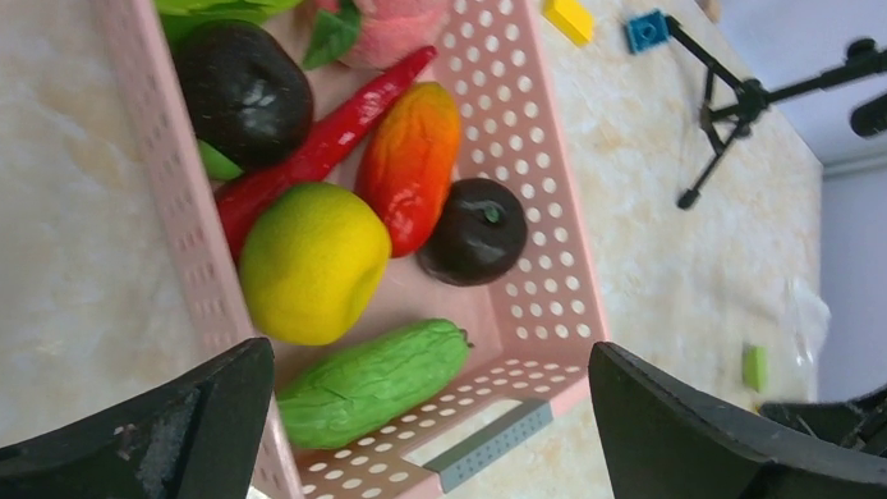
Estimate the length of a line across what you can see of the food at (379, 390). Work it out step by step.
Real size ≈ 4.0 cm
Edges: (356, 346), (393, 417)
Size in the image = √((393 − 356)² + (417 − 346)²) = 80 px
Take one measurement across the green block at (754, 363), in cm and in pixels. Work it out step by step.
Real size ≈ 4.9 cm
Edges: (754, 346), (754, 389)
Size in the image = 389 − 346 = 43 px
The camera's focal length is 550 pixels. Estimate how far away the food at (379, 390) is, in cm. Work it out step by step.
Depth = focal length × real size / size in the image = 550 × 4.0 / 80 = 27.5 cm
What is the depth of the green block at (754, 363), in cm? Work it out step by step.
Depth = focal length × real size / size in the image = 550 × 4.9 / 43 = 62.7 cm
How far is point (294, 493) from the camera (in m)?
0.198
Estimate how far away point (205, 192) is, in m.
0.187
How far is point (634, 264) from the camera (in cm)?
50.2
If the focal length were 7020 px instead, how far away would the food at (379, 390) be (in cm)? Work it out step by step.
Depth = focal length × real size / size in the image = 7020 × 4.0 / 80 = 351.0 cm
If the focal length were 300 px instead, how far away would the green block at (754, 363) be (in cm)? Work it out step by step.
Depth = focal length × real size / size in the image = 300 × 4.9 / 43 = 34.2 cm
